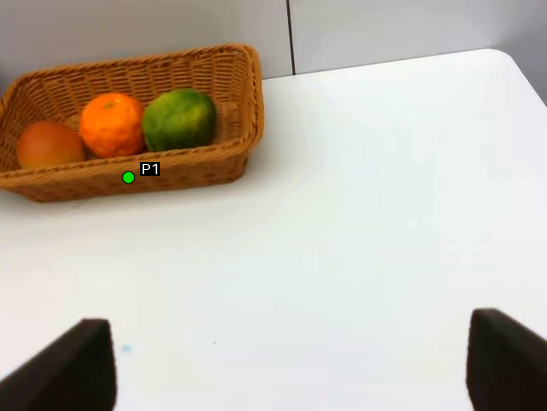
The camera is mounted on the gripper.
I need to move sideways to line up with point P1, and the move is 14.4 cm to the left.
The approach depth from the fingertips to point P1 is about 38.4 cm.
